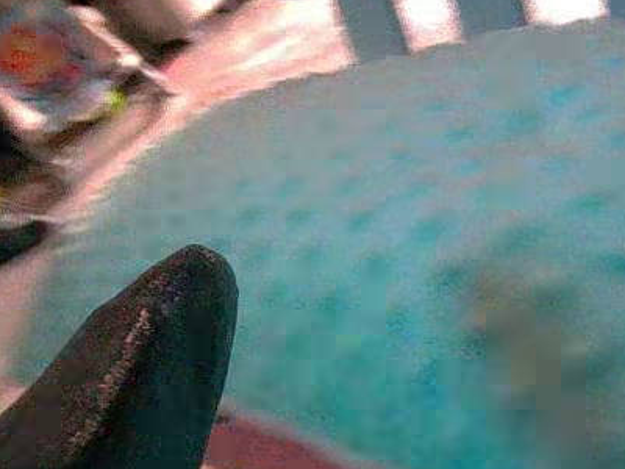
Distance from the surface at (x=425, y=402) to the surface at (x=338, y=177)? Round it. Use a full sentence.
distance from the surface at (x=338, y=177) to the surface at (x=425, y=402) is roughly 0.09 m
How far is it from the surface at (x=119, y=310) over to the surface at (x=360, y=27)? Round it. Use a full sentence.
Measured point to point, the surface at (x=119, y=310) and the surface at (x=360, y=27) are 0.40 m apart.
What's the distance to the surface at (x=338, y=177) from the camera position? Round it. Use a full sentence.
The surface at (x=338, y=177) lies at roughly 0.21 m from the camera.
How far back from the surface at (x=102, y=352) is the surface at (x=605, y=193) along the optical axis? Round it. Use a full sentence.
Relative to the surface at (x=102, y=352), the surface at (x=605, y=193) is further back by 0.07 m.
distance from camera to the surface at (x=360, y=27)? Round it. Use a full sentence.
The distance from the camera to the surface at (x=360, y=27) is 0.45 m.
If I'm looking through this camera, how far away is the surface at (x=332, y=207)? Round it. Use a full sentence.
Relative to the camera, the surface at (x=332, y=207) sits at a depth of 0.20 m.
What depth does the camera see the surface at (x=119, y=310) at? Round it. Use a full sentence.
The camera sees the surface at (x=119, y=310) at a depth of 0.08 m.
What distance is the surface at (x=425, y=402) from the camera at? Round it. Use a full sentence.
The distance from the camera to the surface at (x=425, y=402) is 0.14 m.
